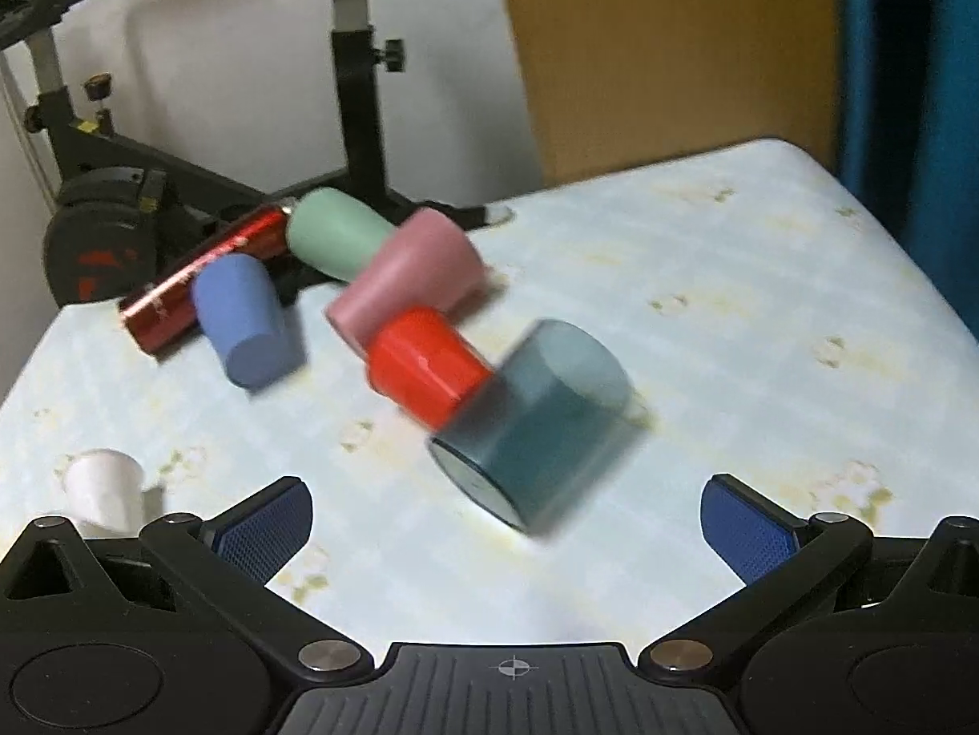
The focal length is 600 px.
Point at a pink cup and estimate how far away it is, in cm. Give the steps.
Pixel: (407, 281)
Edges: (347, 344), (468, 238)
Size in the image = sqrt((468 - 347)^2 + (344 - 238)^2) = 161 px
Actual size: about 10.8 cm
Distance = focal length * actual size / size in the image = 600 * 10.8 / 161 = 40.2 cm
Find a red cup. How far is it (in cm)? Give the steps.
Pixel: (427, 365)
Edges: (391, 399), (458, 333)
Size in the image = sqrt((458 - 391)^2 + (399 - 333)^2) = 94 px
Actual size: about 5.5 cm
Distance = focal length * actual size / size in the image = 600 * 5.5 / 94 = 35.1 cm
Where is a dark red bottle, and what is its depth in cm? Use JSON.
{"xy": [170, 304], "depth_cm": 46.5}
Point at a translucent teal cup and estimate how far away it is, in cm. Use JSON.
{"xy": [535, 426], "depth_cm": 28.0}
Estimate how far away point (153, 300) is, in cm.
45.9
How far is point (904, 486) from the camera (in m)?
0.258
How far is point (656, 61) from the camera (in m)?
0.487
